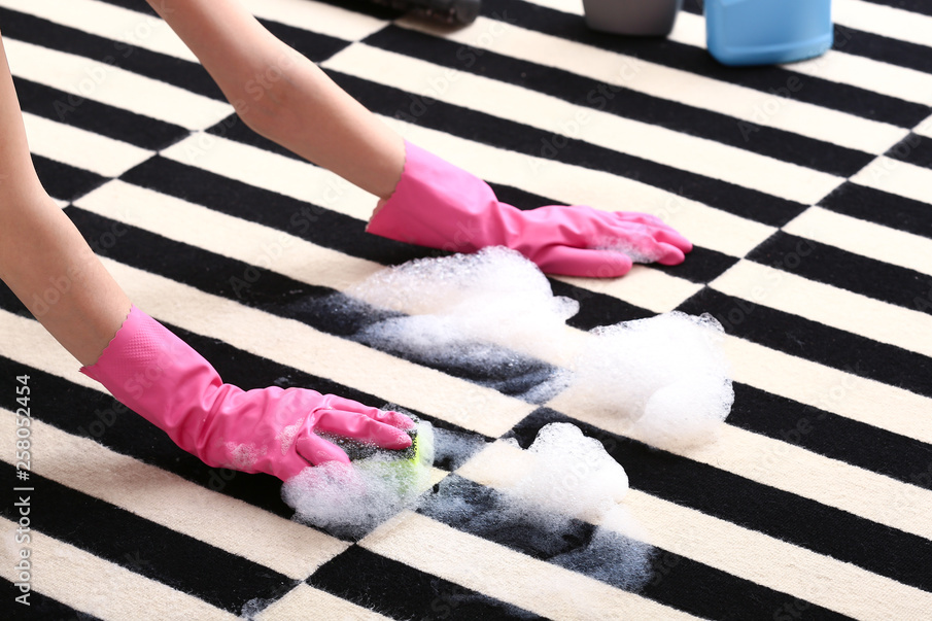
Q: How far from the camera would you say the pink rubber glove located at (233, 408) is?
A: Roughly 4.7 feet.
